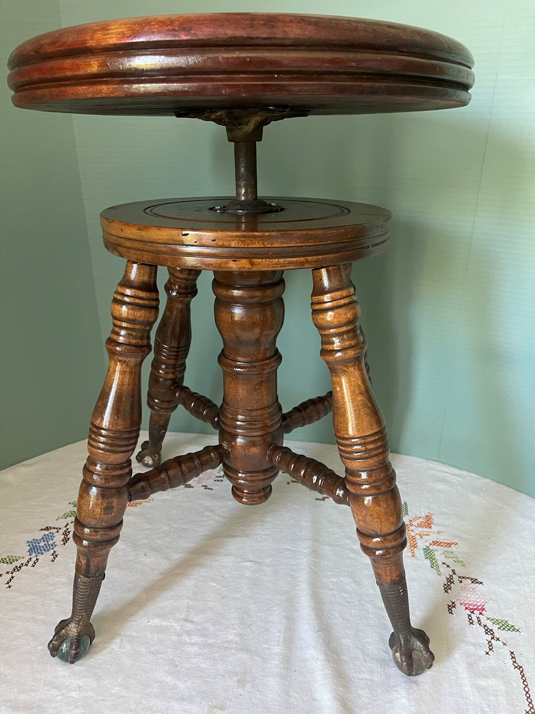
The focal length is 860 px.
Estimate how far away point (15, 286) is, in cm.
109.2
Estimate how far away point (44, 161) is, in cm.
108.2
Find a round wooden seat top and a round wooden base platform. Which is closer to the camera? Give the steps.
Round wooden seat top: at (240, 66), depth ~ 59.8 cm
Round wooden base platform: at (246, 233), depth ~ 67.9 cm
Compare the depths: 59.8 < 67.9
Answer: round wooden seat top
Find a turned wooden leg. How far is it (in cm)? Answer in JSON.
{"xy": [366, 458], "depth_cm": 74.7}
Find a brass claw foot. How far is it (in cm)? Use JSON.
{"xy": [78, 622], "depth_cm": 80.6}
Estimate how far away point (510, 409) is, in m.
1.066
